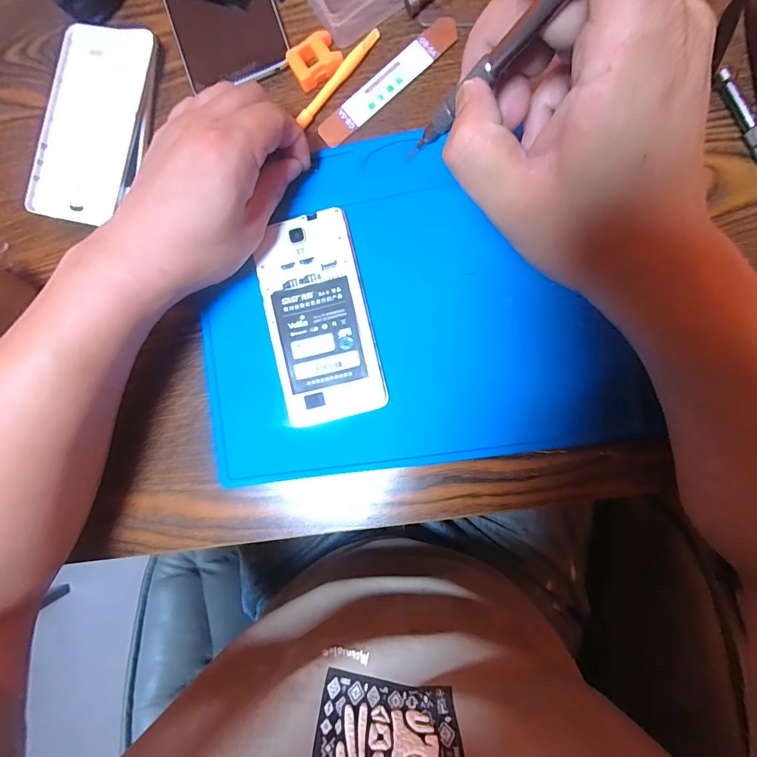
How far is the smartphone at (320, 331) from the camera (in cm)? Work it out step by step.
Edge pixels: (291, 218), (340, 419)
Actual size parallel to the image plane ≈ 14.4 cm
Size in the image = √((340 - 291)² + (419 - 218)²) = 207 px
Focal length ≈ 380 px
Distance from the camera = focal length · actual size / size in the image = 380 · 14.4 / 207 = 26.4 cm
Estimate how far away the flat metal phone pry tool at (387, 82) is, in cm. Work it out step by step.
Edge pixels: (323, 141), (454, 23)
Actual size parallel to the image plane ≈ 12.5 cm
Size in the image = √((454 - 323)² + (141 - 23)²) = 176 px
Distance from the camera = focal length · actual size / size in the image = 380 · 12.5 / 176 = 27.0 cm
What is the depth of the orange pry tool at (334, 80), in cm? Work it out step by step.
Edge pixels: (378, 30), (299, 125)
Actual size parallel to the image plane ≈ 8.8 cm
Size in the image = √((378 - 299)² + (125 - 30)²) = 124 px
Distance from the camera = focal length · actual size / size in the image = 380 · 8.8 / 124 = 27.0 cm
